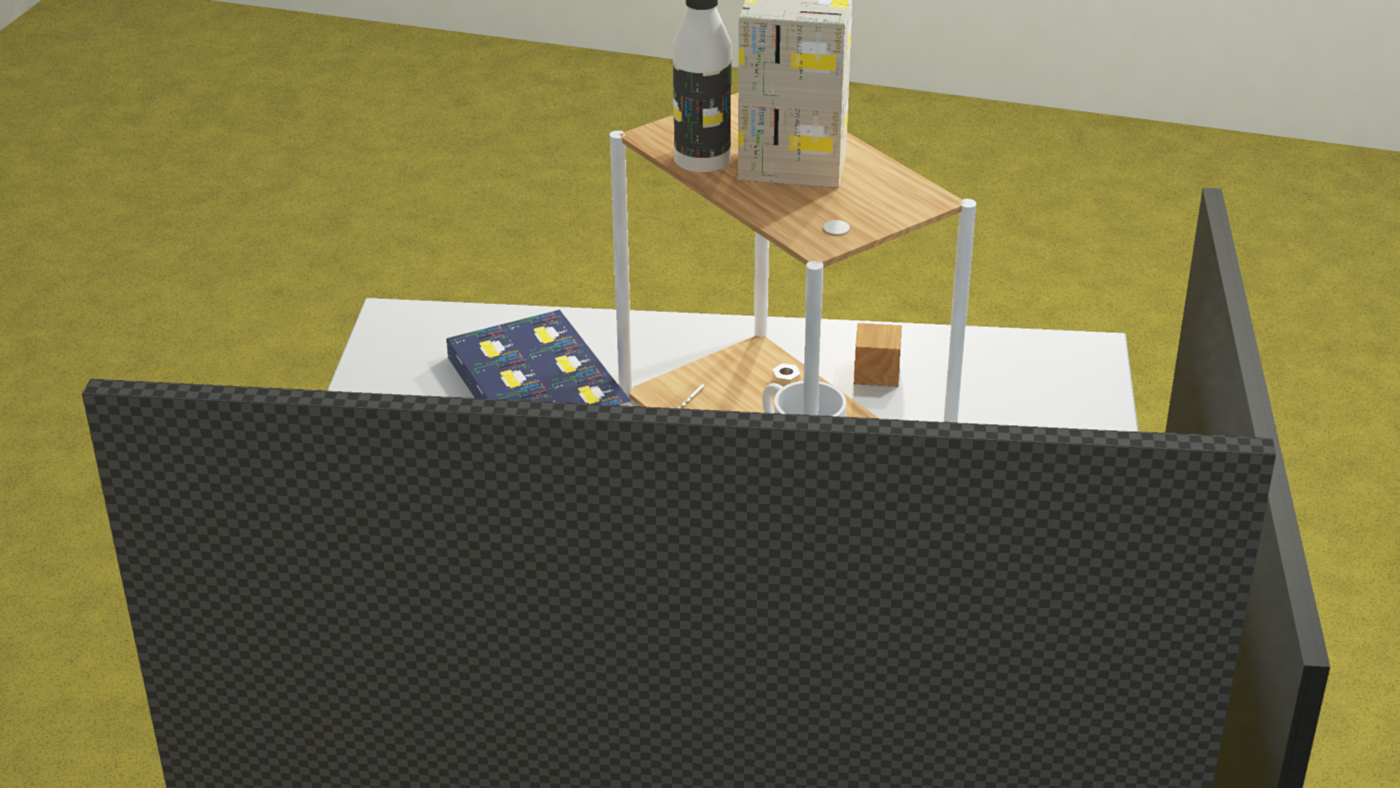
Q: What's the depth of pixel 1136,679 in this frame?
A) 1.62 meters
B) 1.05 meters
A: A)
Q: Tell me if the nut at 785,375 is nearer to the camera than 5 meters.
A) Yes
B) No
A: A)
Q: Which is at less depth: the block at 877,354 or the coin at 836,227?
A) the coin
B) the block
A: A)
Q: For pixel 1381,503 and the bottle at 702,89, whose distance to the camera is larger?
A) the bottle at 702,89
B) pixel 1381,503
A: B)
